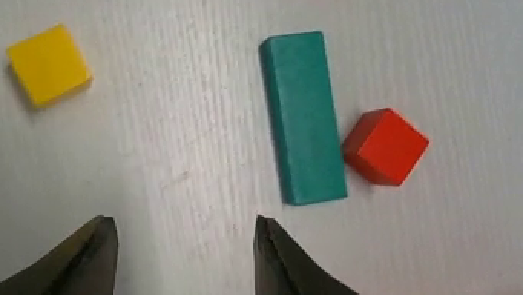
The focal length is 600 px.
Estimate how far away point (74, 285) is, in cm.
10.8
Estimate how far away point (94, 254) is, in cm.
12.8
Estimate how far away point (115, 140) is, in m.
0.259
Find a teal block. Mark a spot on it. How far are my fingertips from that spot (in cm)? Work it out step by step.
Where the fingertips would meet: pixel (183, 233), depth ≈ 14.9 cm
Teal block: pixel (292, 57), depth ≈ 26.2 cm
Ahead = object depth − fingertip depth = 26.2 − 14.9 = 11.3 cm
Right of the fingertips ≈ 4.2 cm
Down from the fingertips ≈ -6.4 cm
Distance = √(ahead² + right² + down²) = √(11.3² + 4.2² + (-6.4)²) = 13.6 cm
